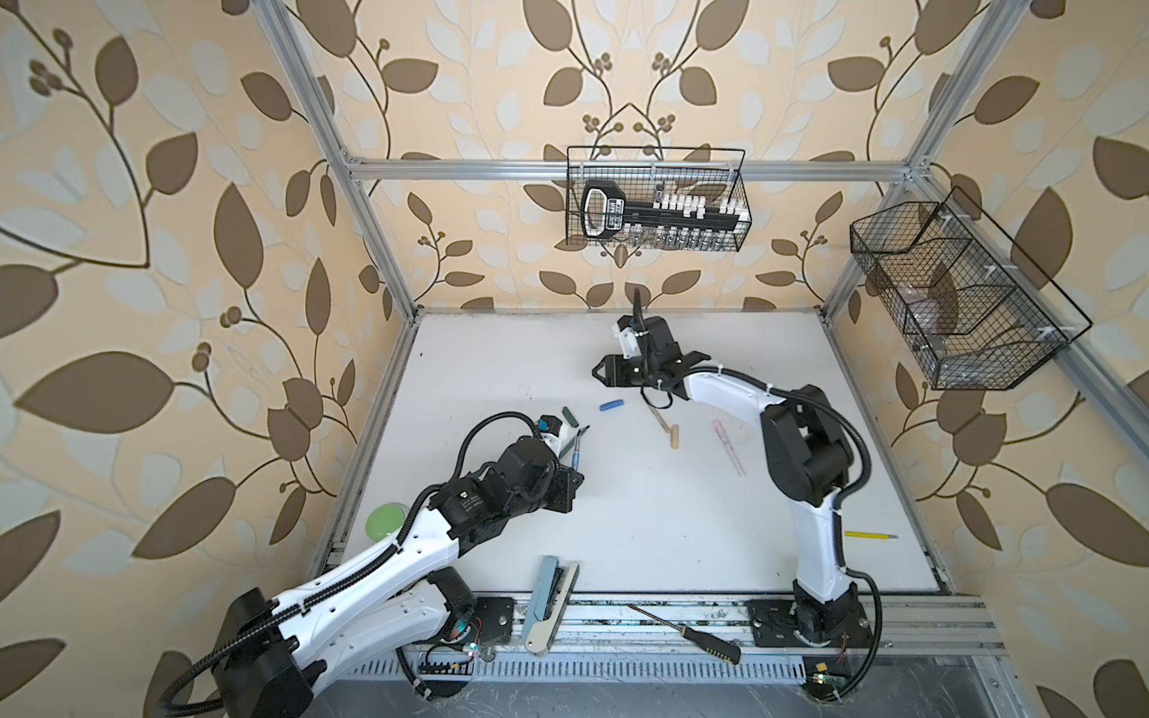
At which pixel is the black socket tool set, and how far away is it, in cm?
(605, 210), 84.8 cm
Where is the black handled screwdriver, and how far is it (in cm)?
(723, 650), 70.6 cm
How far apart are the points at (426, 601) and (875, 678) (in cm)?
70.4
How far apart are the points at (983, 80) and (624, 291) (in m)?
0.805
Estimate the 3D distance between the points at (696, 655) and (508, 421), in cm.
49.0
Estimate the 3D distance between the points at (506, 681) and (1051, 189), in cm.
113.1
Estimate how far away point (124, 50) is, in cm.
52.3
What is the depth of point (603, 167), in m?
0.914
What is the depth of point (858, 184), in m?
0.968
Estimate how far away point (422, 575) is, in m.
0.508
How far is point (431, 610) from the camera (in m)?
0.613
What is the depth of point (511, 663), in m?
0.717
